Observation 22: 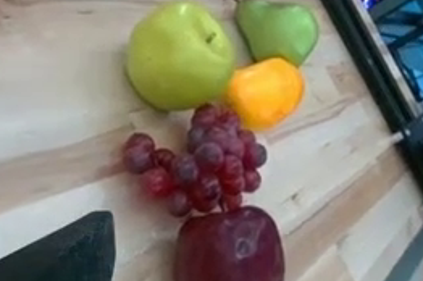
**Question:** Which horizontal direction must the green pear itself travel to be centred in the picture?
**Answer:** Left.

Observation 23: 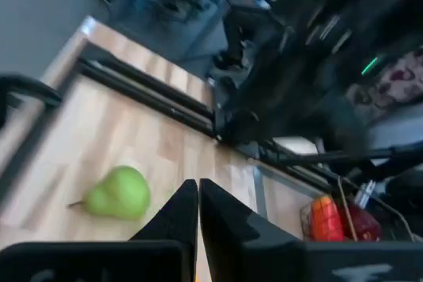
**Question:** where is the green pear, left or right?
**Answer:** Left.

